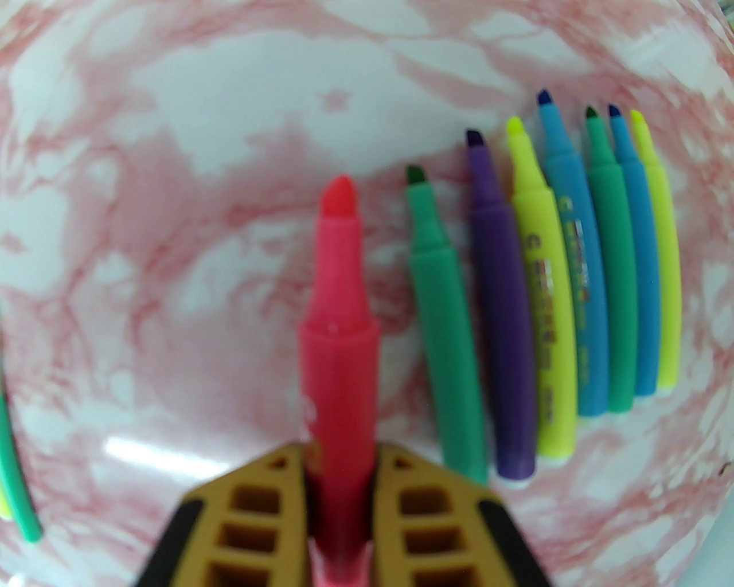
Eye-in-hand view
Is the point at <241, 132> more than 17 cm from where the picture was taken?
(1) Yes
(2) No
(2) No

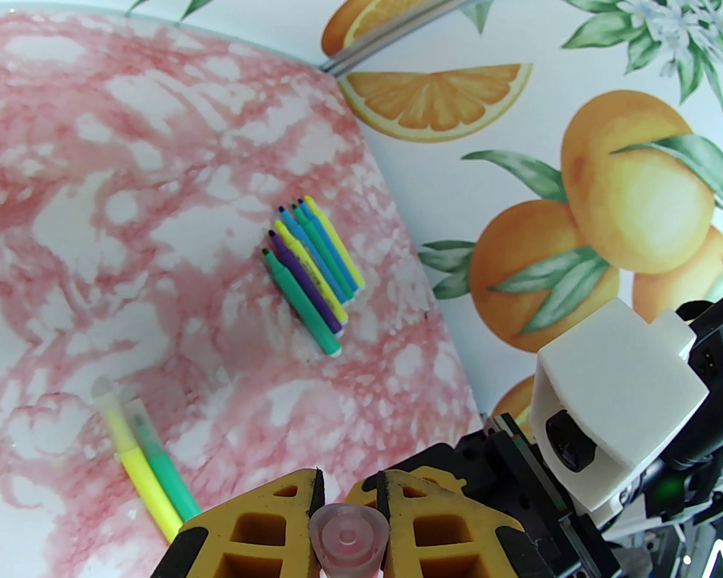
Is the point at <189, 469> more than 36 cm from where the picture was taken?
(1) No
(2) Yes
(1) No

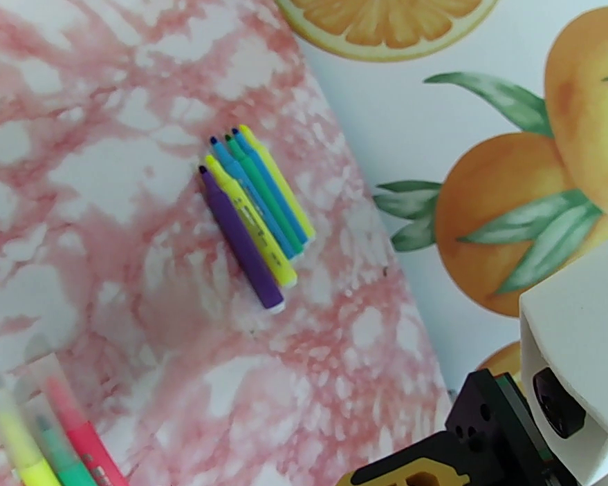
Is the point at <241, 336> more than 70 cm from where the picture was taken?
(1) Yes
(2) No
(2) No

